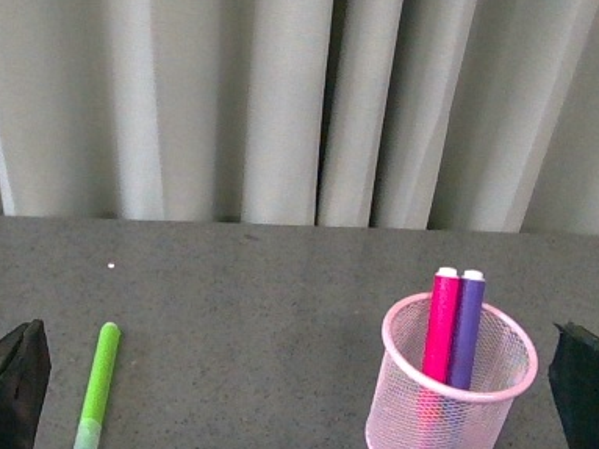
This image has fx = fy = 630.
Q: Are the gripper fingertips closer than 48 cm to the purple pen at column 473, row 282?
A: Yes
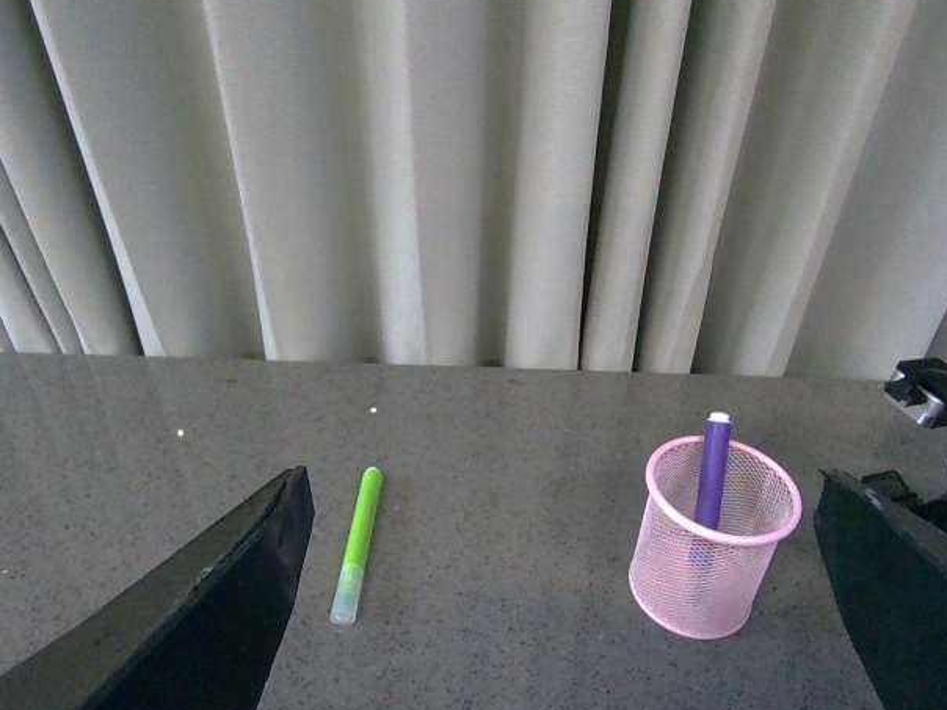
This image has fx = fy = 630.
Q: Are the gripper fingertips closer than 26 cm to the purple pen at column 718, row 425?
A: No
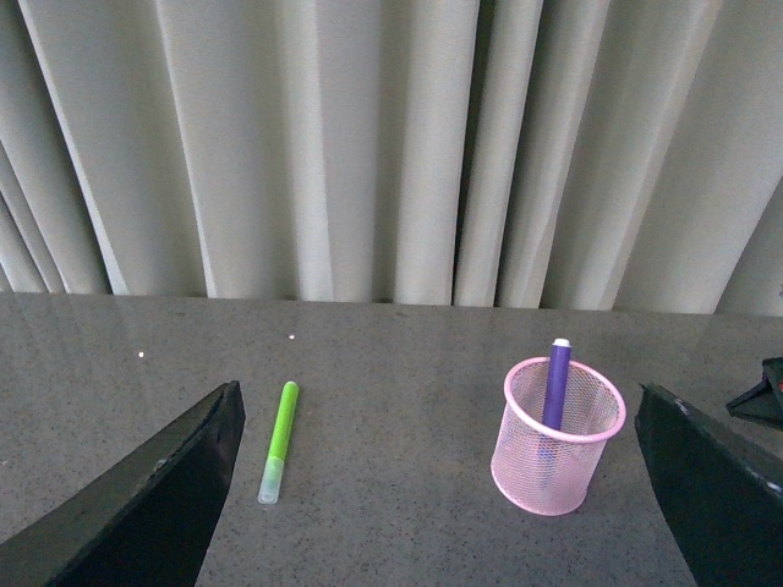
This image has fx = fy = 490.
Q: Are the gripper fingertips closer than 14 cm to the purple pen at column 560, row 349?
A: No
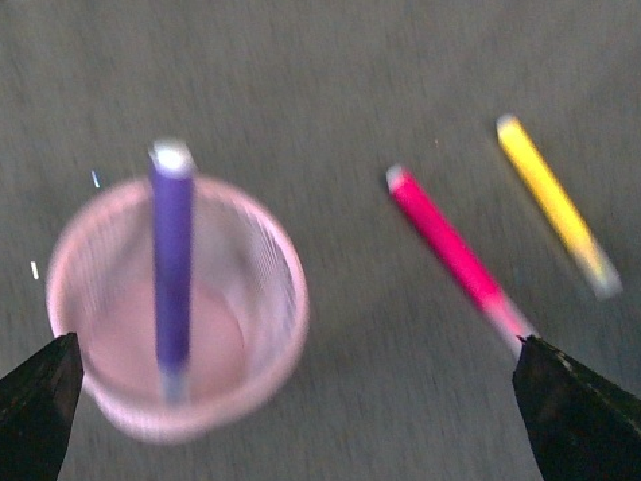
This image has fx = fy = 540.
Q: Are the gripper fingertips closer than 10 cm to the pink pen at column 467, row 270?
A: No
